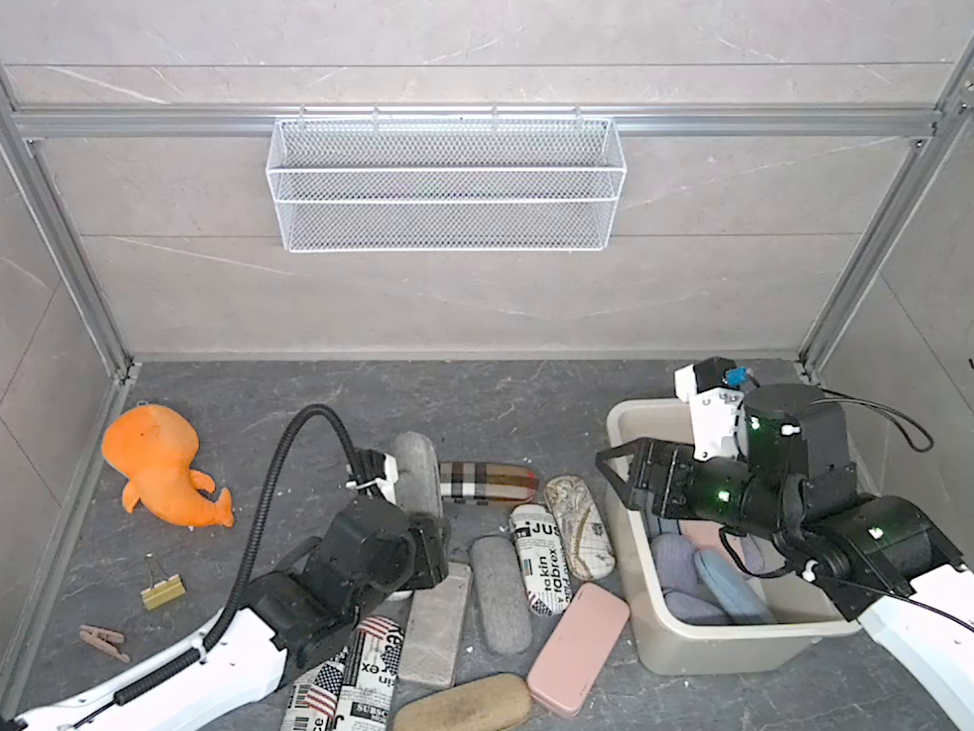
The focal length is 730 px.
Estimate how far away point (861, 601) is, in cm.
49.6
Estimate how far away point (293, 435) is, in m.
0.611
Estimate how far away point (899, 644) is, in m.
0.483
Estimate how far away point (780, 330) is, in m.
1.246
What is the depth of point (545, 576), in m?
0.934
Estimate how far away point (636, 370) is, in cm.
121.6
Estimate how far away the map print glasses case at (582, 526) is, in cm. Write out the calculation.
Actual size ≈ 15.8 cm
Opposite edges: (563, 474), (600, 579)
Size in the image = √((600 − 563)² + (579 − 474)²) = 111 px
Depth = focal length × actual size ÷ size in the image = 730 × 15.8 ÷ 111 = 103.9 cm
